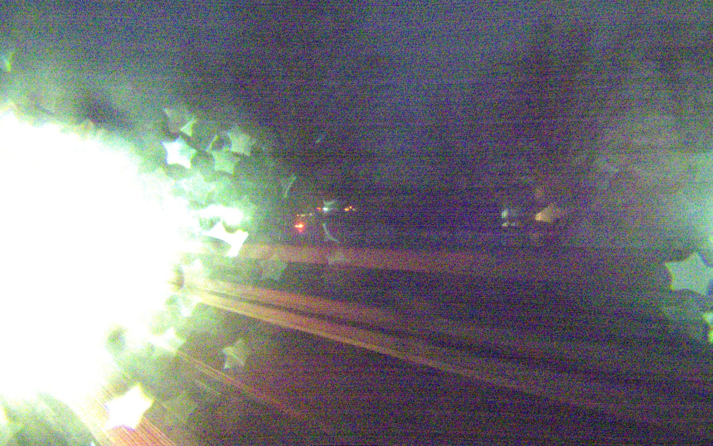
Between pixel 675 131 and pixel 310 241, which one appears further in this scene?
pixel 310 241

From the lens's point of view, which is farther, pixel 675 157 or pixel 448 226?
pixel 448 226

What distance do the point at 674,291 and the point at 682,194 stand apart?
22232 mm

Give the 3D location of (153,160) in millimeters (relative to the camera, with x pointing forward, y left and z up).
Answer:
(38078, 20267, 6115)

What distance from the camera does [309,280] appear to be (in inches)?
625

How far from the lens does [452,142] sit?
69.2 ft

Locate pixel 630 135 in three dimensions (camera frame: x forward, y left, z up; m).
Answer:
(18.85, -14.23, 4.24)

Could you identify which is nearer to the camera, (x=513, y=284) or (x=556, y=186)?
(x=513, y=284)

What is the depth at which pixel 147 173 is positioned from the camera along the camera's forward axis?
3700cm

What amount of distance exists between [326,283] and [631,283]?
16689 mm

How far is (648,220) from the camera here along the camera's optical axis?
59.1 ft

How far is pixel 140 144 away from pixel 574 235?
3348 centimetres

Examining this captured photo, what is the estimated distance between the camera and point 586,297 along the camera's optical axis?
7.06ft

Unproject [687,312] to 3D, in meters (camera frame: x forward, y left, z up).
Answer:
(1.88, -1.71, -0.45)

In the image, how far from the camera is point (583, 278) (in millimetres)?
2165

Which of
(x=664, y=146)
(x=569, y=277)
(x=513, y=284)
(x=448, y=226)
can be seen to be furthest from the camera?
(x=448, y=226)

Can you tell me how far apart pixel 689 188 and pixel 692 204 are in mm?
832

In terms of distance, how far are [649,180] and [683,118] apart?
9.81 ft

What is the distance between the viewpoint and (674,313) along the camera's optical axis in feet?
6.35

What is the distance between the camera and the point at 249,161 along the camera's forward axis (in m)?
16.9

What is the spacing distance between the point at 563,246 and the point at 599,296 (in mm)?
22725

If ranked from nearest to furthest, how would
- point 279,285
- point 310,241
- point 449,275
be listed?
point 449,275, point 279,285, point 310,241

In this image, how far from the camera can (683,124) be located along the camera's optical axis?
54.9 ft
